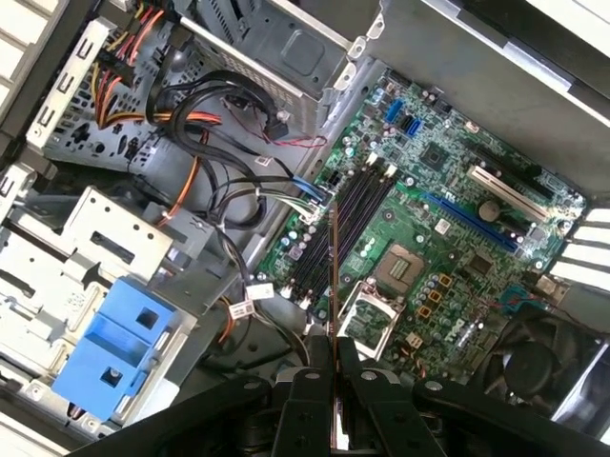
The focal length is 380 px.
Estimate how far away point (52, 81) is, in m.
0.21
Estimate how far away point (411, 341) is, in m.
0.37
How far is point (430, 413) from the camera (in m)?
0.10
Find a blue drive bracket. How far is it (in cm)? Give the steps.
Location: (107, 368)
Endpoints: (86, 330), (148, 368)
Apparent span = √((148 - 86)² + (368 - 330)²) = 73 px
True span ≈ 4.4 cm
Depth = focal length × true span / apparent span = 380 × 4.4 / 73 = 22.9 cm
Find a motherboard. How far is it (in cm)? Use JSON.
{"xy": [454, 223], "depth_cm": 37.1}
